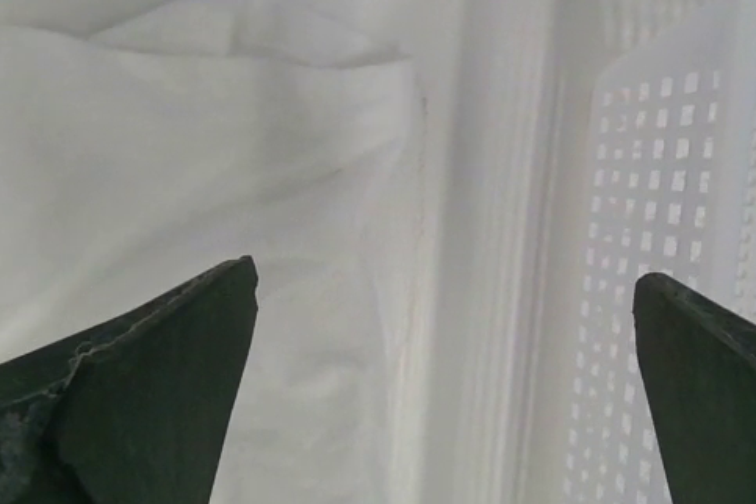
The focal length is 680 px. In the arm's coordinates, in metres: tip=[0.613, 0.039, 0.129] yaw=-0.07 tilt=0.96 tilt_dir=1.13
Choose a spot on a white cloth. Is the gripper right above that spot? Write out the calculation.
White cloth: at (180, 141)
Going straight down, the gripper lands at: (314, 249)
Gap right in the image ≈ -0.045 m
Gap up in the image ≈ 0.036 m
Image right, in the arm's axes = (cos(yaw), sin(yaw)) = (cos(-0.07), sin(-0.07)) = (0.998, -0.070)
Image up, in the arm's axes = (-sin(yaw), cos(yaw)) = (0.070, 0.998)
Move = gap right × image right + gap up × image up = -0.045 × (0.998, -0.070) + 0.036 × (0.070, 0.998) = (-0.042, 0.039) m
New position = tip + move = (0.613, 0.039) + (-0.042, 0.039) = (0.571, 0.078) m
Distance to move = √((-0.042)² + 0.039²) = 0.057 m
Lined up (within 0.02 m)? 0.057 ≥ 0.02, so no
